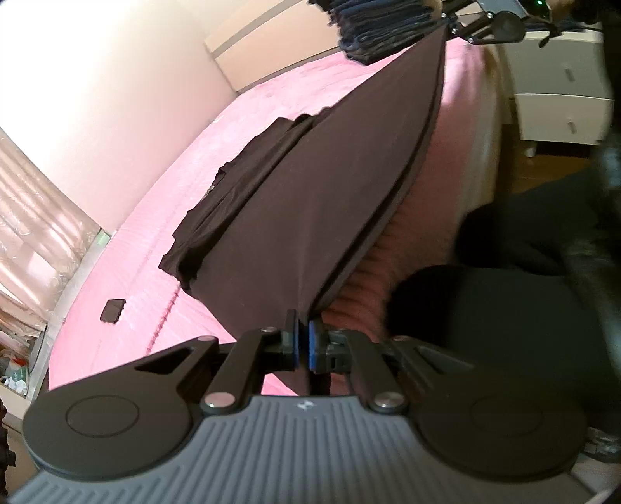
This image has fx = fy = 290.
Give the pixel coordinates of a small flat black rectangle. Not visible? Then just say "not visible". (113, 310)
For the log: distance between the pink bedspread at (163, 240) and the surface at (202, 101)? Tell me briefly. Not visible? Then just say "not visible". They're about 1.15 metres apart.
